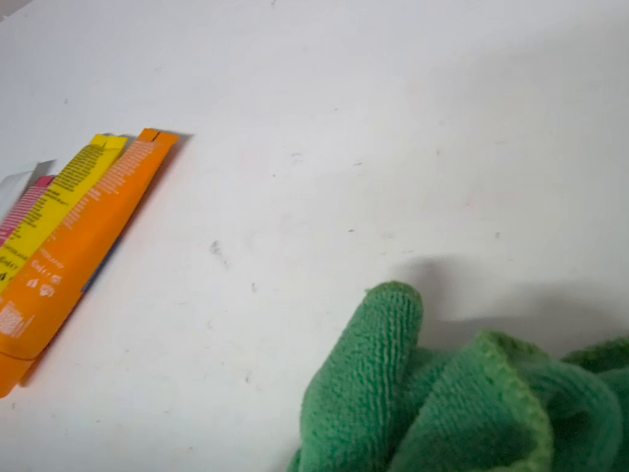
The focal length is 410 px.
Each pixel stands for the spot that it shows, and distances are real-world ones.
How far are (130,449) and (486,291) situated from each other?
13.6 centimetres

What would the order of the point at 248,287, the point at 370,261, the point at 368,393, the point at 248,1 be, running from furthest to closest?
1. the point at 248,1
2. the point at 248,287
3. the point at 370,261
4. the point at 368,393

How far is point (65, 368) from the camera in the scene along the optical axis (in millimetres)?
189

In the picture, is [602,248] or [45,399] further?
[45,399]

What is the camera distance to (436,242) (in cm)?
11.4

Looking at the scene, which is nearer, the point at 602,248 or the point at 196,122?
the point at 602,248

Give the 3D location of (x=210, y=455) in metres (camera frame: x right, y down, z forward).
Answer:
(-0.033, 0.067, 0.130)

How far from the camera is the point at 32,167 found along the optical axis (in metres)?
0.324

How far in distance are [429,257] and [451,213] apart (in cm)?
1.3

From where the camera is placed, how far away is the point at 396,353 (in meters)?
0.079

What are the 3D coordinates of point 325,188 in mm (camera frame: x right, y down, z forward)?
(4, -14, 141)

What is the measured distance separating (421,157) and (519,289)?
4.8cm

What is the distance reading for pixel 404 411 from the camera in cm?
7.6

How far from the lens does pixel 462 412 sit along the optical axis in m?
0.063

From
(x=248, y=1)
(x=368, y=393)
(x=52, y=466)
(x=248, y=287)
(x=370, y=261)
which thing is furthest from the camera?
(x=248, y=1)

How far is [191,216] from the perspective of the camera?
17.6cm

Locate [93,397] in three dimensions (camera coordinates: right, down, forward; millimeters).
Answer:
(-91, 63, 172)

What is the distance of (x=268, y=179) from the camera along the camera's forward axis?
0.516 ft

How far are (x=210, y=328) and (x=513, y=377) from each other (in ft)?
0.365

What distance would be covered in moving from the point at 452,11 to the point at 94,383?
19.0cm

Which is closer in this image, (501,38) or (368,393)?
(368,393)

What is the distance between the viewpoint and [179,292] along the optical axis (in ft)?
0.538

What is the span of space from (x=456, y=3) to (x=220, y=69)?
11.4cm
